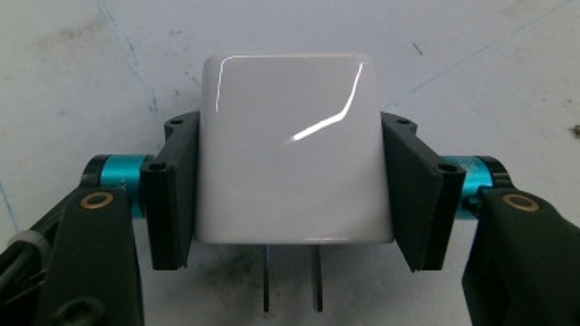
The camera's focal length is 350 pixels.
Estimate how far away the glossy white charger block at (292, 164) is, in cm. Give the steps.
Real size ≈ 4.2 cm
Edges: (291, 56), (294, 242)
Size in pixels = sqrt((294 - 291)^2 + (242 - 56)^2) = 186 px
Distance from the camera = focal length * real size / size in pixels = 350 * 4.2 / 186 = 7.9 cm
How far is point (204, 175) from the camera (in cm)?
7.6
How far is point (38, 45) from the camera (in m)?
0.126
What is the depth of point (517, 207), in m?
0.064
